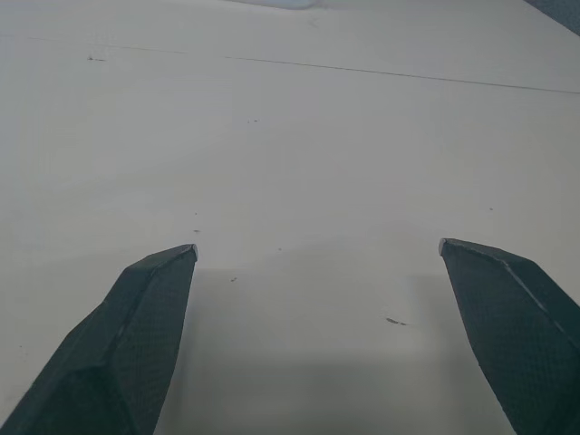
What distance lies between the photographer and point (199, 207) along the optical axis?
0.15 metres

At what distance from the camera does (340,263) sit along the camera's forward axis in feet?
0.44

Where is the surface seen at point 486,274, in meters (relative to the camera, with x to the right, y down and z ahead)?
(0.045, 0.014, 0.081)

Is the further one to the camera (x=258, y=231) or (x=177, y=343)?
(x=258, y=231)

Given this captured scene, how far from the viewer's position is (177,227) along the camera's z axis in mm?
137

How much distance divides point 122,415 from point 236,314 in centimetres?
5.4

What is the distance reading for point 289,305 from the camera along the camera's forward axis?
0.12 metres

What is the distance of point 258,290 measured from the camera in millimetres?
122

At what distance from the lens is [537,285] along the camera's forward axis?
0.07 m

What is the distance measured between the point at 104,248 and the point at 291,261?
0.222ft

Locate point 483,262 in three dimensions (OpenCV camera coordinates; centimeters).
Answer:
(4.5, 1.1, 8.2)

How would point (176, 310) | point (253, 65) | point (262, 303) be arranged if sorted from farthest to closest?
point (253, 65) > point (262, 303) > point (176, 310)

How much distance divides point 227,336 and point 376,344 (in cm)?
4.7

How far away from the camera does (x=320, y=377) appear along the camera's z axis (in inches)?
4.10

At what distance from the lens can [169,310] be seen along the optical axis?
8.2 cm

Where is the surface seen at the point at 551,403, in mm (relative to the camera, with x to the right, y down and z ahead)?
(46, 33, 61)

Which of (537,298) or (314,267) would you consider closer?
(537,298)

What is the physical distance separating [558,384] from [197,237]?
112mm

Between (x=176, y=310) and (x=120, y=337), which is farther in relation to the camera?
(x=176, y=310)

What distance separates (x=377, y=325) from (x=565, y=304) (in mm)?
60

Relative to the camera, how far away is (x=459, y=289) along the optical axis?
0.10m

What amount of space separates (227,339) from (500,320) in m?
0.07

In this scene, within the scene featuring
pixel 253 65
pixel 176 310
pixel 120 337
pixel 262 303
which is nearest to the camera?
pixel 120 337
